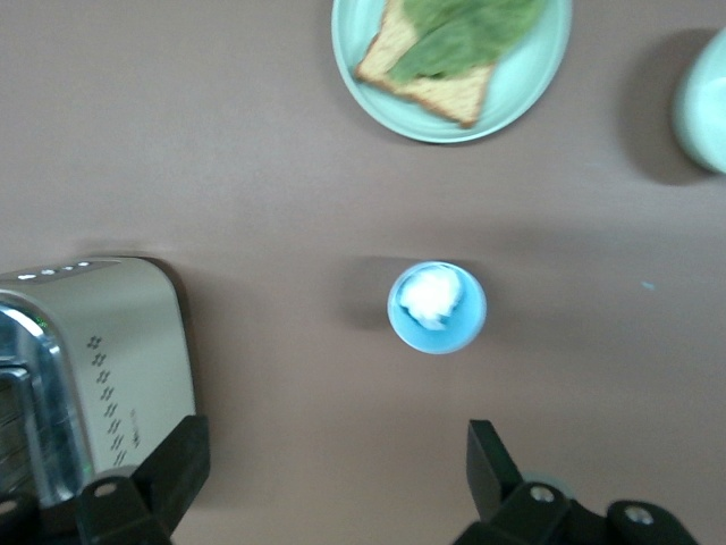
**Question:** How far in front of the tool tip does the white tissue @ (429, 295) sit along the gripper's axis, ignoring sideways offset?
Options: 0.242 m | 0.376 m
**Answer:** 0.242 m

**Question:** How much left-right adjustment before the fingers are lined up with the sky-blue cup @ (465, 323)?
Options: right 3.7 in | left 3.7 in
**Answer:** right 3.7 in

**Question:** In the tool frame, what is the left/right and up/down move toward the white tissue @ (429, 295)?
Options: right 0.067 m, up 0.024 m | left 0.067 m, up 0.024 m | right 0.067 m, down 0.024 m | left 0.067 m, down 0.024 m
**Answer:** right 0.067 m, up 0.024 m

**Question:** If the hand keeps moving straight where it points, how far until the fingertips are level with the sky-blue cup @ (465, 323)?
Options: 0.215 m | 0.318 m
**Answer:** 0.215 m

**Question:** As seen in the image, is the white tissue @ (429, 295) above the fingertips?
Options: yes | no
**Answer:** yes

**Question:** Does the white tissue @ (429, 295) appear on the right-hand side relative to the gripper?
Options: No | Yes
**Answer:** Yes

